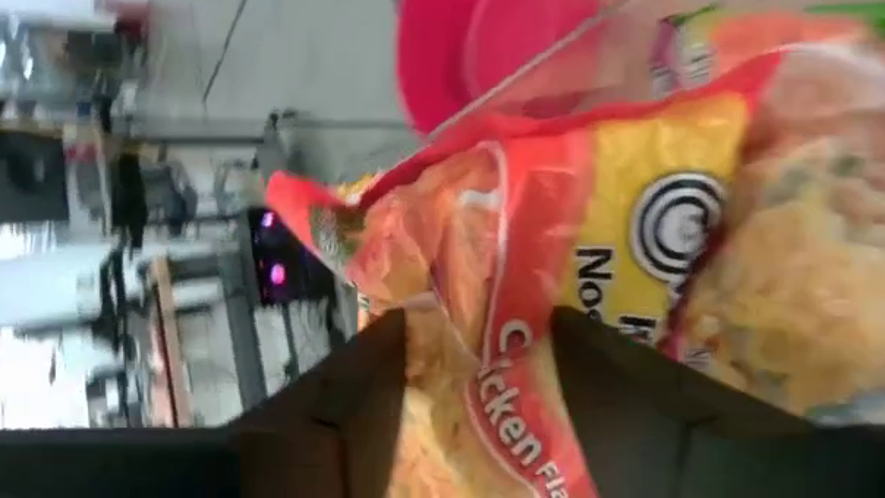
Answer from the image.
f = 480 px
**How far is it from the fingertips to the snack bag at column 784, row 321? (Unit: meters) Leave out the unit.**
0.060

